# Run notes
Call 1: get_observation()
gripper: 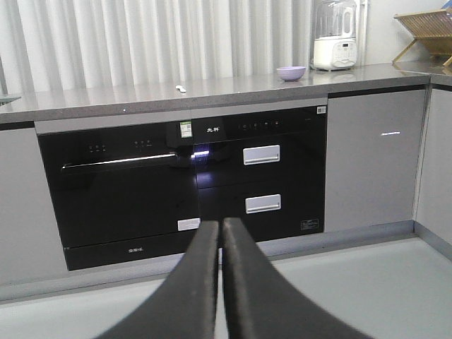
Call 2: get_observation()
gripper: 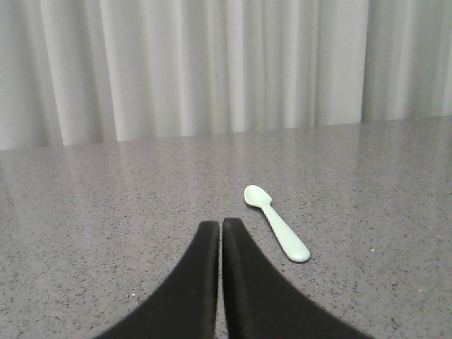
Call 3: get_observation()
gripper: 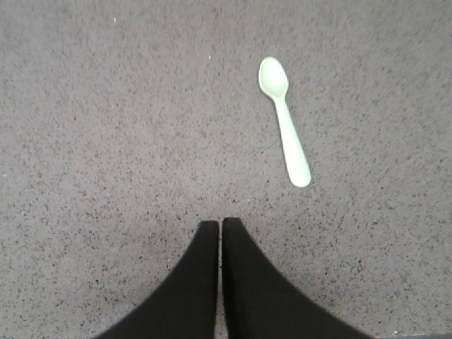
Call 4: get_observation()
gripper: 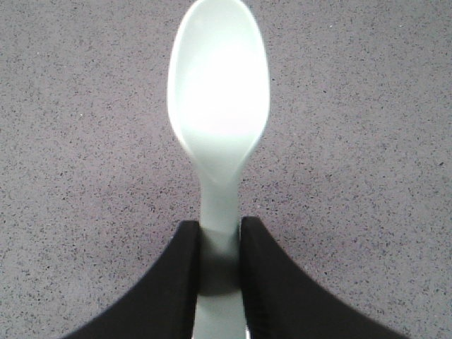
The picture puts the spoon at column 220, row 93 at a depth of 0.11 meters.
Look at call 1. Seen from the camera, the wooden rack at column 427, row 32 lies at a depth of 1.90 meters.
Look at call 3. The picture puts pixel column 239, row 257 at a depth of 0.09 meters.
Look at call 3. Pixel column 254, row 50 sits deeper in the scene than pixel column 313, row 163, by 0.06 meters.
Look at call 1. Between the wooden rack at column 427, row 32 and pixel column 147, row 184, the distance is 1.68 meters.
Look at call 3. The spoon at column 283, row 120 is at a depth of 0.37 meters.
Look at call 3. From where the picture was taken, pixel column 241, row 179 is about 0.36 meters away.
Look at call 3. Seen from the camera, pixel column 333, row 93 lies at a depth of 0.40 meters.
